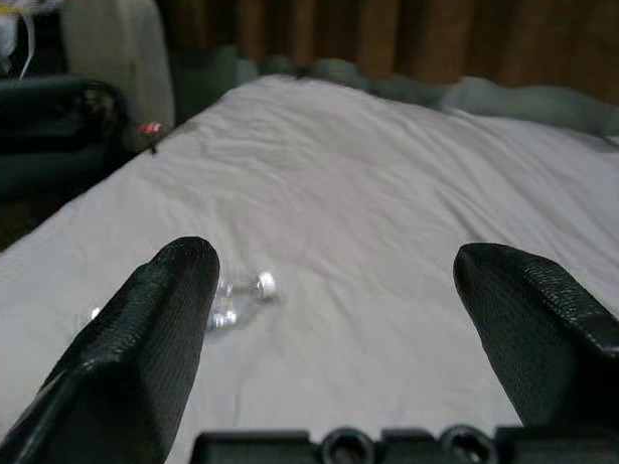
### Does the spot at (x=393, y=382) fall at a range of less than 67 cm from the camera? Answer yes or no.
Yes.

### Does the spot at (x=327, y=186) fall at a range of less than 50 cm from the camera? Answer yes or no.
No.

### Does the spot at (x=394, y=61) fall at a range of less than 70 cm from the camera? Answer yes or no.
No.

### Does the spot at (x=3, y=191) fall at a range of less than 35 cm from the camera? Answer yes or no.
No.

### Does the spot at (x=547, y=211) fall at a range of less than 50 cm from the camera? Answer yes or no.
No.

### Does the spot at (x=228, y=262) fall at a range of less than 100 cm from the camera? Answer yes or no.
Yes.

